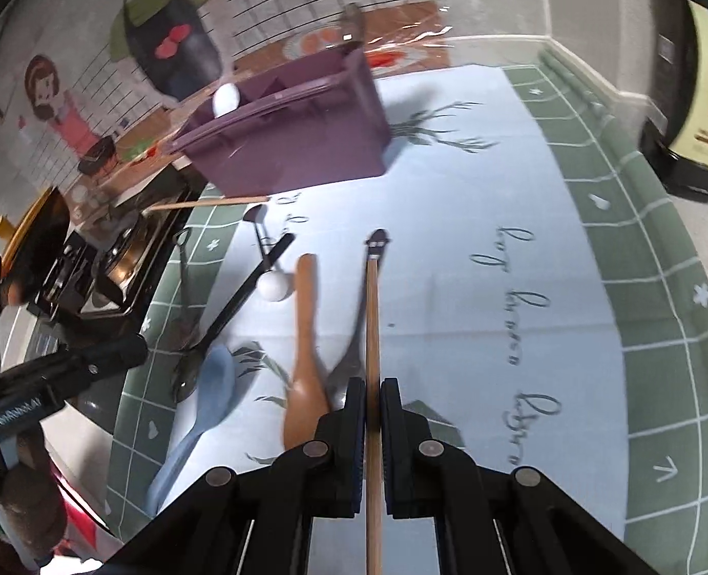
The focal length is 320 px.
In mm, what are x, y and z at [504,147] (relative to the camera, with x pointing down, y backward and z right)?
(-126, -237, 130)

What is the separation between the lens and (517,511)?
0.052 m

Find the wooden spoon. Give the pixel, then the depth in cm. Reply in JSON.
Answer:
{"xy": [305, 367], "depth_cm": 18.1}

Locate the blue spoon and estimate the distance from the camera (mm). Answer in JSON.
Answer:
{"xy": [214, 383], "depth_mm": 201}

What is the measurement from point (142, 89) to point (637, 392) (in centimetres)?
75.5

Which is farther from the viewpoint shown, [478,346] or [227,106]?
[227,106]

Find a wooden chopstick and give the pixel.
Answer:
[372,316]

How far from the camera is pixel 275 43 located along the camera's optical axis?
35.2cm

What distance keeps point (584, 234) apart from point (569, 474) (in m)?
0.152

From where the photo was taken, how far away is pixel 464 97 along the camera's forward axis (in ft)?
0.993

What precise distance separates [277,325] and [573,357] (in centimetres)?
18.7

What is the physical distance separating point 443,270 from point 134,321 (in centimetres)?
30.8

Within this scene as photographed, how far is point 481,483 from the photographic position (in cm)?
6.0

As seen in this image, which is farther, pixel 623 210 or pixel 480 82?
pixel 480 82

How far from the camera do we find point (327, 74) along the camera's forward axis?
0.243 metres

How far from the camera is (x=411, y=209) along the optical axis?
231 mm

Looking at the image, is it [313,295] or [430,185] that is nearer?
[313,295]

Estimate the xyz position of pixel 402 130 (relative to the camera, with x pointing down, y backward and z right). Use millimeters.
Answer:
(-162, -295, 48)

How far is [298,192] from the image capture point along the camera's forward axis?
294mm

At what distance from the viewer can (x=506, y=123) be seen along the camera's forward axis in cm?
25.4
